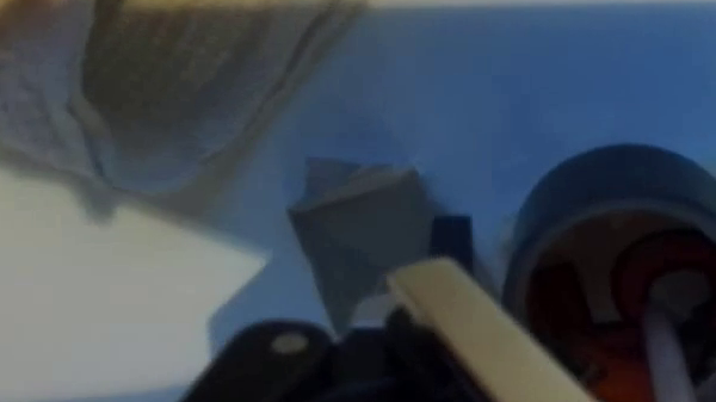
The surface at (158, 37) further away than the single tape roll at (628, 174)? (yes/no)
Yes.
What is the distance between the camera and the surface at (14, 307)?
8.8 inches.
How far is the surface at (429, 124) from where the picture was taken?
The surface at (429, 124) sits about 7.2 inches away.
Which is closer to the camera if you compare the surface at (226, 31) and the peg at (671, 385)?
That would be the peg at (671, 385).
How far is the surface at (528, 397) from where the picture was taken?
Depth: 3.7 inches.
